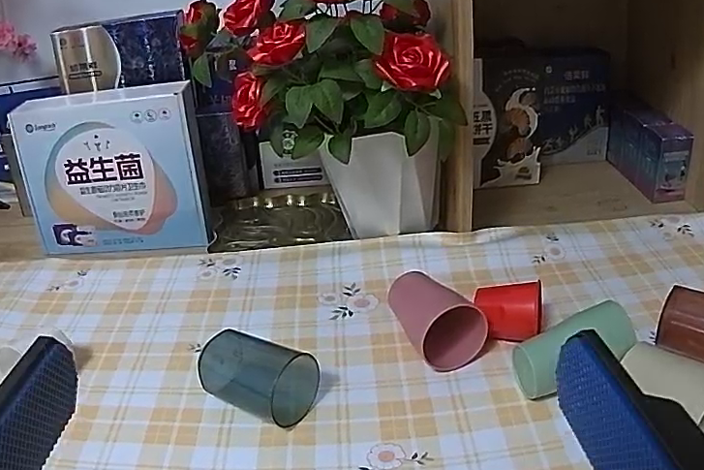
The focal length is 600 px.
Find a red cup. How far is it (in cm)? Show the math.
Position in the image: (448, 329)
Opposite edges: (412, 342), (459, 295)
Size in pixels = sqrt((459 - 412)^2 + (342 - 295)^2) = 66 px
Actual size: about 6.2 cm
Depth = focal length * actual size / size in pixels = 600 * 6.2 / 66 = 56.4 cm
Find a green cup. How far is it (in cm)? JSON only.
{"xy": [535, 360], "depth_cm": 47.3}
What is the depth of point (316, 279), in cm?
71.7
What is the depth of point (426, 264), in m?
0.716
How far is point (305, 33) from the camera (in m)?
0.615
